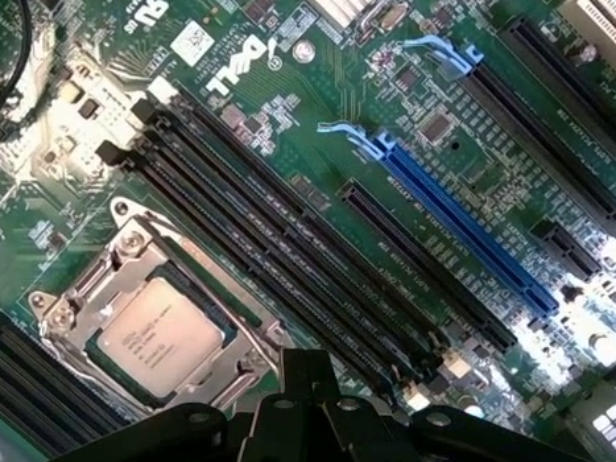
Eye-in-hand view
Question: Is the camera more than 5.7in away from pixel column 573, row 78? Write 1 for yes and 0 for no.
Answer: 1

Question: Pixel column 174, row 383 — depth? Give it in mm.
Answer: approximately 211mm

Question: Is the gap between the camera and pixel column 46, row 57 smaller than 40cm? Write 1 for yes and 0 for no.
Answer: 1

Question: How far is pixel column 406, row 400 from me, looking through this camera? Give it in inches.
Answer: approximately 8in

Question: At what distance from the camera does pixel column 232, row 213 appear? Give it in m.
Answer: approximately 0.20m

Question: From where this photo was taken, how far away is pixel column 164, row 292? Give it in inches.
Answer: approximately 8in

